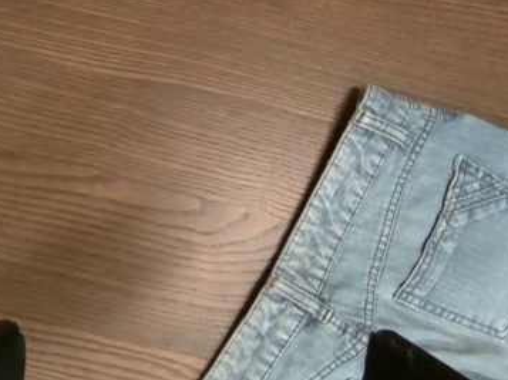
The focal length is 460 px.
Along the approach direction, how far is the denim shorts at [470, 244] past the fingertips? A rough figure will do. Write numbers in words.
Two hundred sixty millimetres.

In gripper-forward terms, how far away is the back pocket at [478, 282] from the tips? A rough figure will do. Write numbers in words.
Two hundred forty-four millimetres.

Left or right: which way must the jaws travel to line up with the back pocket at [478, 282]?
Right.

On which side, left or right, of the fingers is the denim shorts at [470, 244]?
Right.

